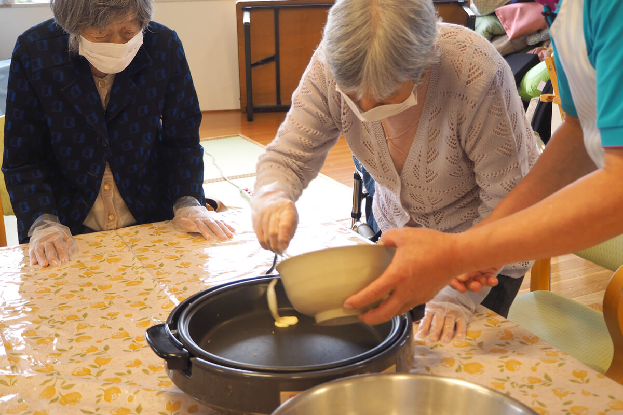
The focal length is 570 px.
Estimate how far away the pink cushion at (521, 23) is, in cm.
424.2
